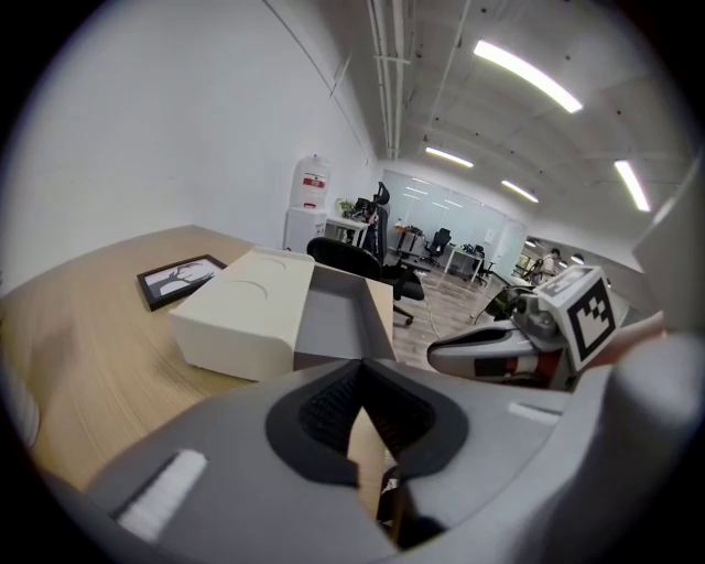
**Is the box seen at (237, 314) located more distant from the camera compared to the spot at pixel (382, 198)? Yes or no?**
no

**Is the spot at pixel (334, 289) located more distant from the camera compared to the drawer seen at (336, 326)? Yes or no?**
yes

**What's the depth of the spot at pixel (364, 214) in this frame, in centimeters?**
275.1

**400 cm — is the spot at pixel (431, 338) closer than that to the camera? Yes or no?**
yes

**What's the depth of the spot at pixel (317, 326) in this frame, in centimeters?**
27.0

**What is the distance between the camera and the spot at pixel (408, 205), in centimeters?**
418.7

